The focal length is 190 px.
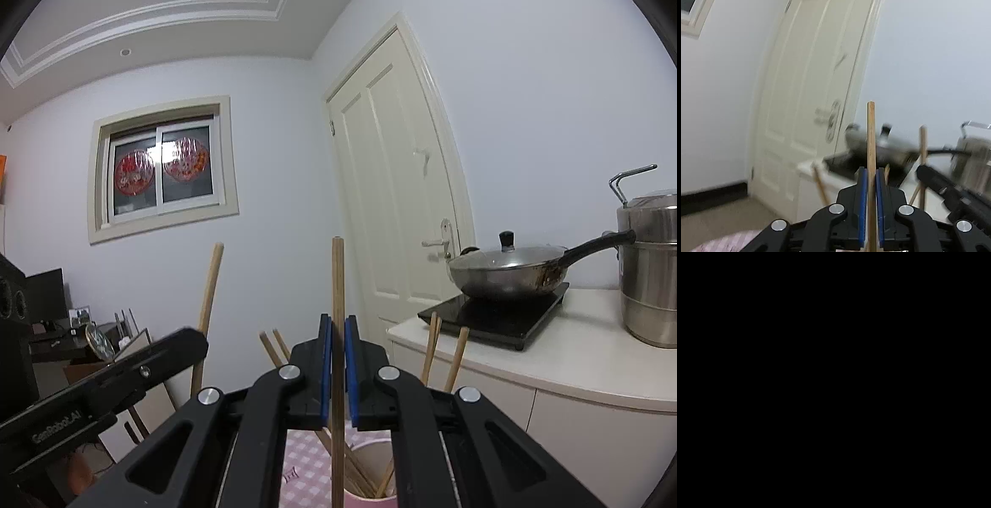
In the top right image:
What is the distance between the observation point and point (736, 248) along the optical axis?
0.913 ft

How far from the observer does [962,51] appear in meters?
0.76

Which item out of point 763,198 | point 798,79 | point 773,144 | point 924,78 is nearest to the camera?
point 924,78

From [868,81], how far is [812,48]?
0.50 meters

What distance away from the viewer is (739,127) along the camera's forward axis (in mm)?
1477

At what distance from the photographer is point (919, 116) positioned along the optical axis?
88.5 centimetres

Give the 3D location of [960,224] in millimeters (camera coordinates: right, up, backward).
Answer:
(48, -41, -55)

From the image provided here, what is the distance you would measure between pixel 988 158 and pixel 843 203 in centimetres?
59.8

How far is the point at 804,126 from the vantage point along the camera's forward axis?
1257 mm

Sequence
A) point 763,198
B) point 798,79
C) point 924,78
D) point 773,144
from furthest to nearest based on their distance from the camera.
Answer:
point 763,198 > point 773,144 > point 798,79 > point 924,78

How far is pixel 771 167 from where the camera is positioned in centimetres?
145.0

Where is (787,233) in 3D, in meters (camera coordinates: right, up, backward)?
(-0.022, -0.044, -0.067)

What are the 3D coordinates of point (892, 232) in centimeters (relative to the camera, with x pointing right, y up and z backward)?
(2.1, -4.4, -6.6)

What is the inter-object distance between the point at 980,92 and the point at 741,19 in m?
1.71

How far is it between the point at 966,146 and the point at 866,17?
951 mm

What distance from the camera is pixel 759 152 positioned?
152.5cm

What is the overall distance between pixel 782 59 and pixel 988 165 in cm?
146.8

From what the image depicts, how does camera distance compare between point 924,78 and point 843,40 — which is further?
point 843,40

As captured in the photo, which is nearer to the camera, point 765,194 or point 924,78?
point 924,78

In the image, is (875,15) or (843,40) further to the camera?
(843,40)

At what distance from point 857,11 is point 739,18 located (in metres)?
0.93

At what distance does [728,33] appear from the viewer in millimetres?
1146

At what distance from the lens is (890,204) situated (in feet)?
0.27
